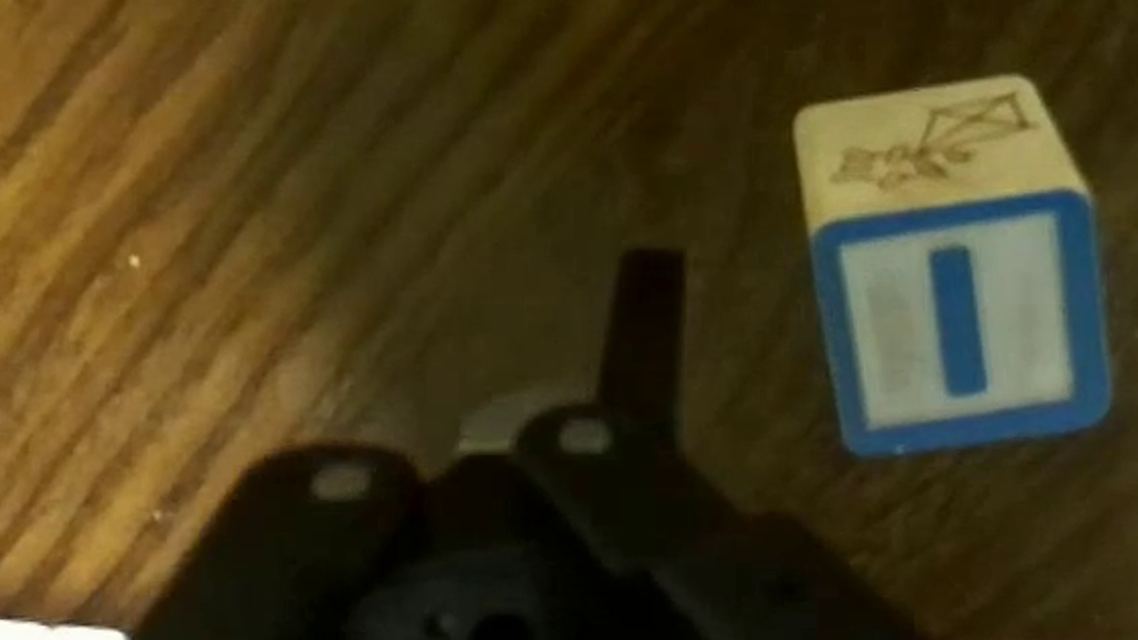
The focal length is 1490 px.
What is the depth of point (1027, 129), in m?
0.164
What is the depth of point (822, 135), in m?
0.172
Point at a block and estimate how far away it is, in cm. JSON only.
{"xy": [950, 214], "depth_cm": 15.1}
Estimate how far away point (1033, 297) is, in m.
0.154
